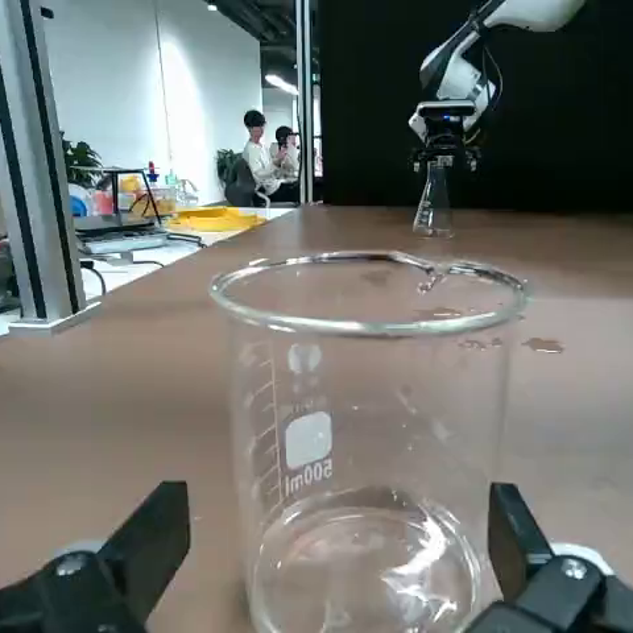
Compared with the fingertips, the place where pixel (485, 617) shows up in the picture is lower.
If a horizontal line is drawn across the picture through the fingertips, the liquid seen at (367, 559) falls below it.
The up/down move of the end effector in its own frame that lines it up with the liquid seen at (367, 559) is 3.4 centimeters down.
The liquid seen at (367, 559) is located 3.9 centimeters from the end effector's fingertips.
